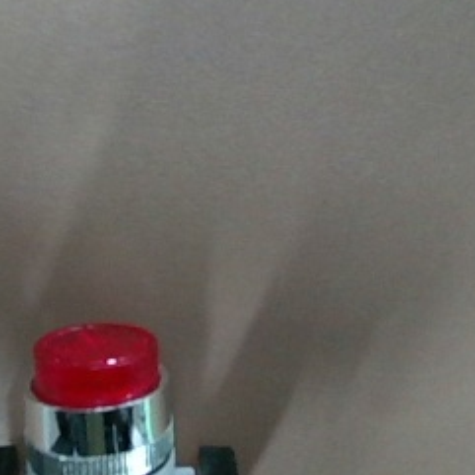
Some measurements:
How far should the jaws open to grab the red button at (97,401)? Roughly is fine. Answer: roughly 2 centimetres
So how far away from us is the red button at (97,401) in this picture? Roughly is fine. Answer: Around 13 centimetres.
